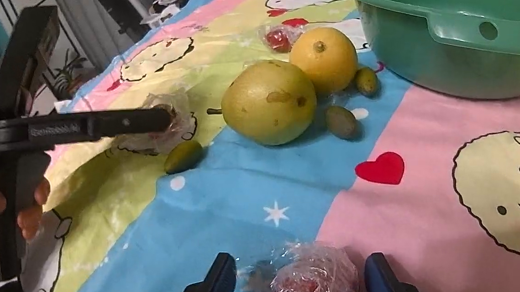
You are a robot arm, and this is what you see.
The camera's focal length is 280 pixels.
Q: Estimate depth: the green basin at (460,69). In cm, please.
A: It's 15.4 cm away.
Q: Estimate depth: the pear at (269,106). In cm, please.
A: It's 15.8 cm away.
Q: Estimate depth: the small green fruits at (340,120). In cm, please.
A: It's 17.2 cm away.
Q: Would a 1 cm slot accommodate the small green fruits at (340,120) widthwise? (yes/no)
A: No
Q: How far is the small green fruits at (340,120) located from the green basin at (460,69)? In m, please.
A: Looks like 0.091 m.
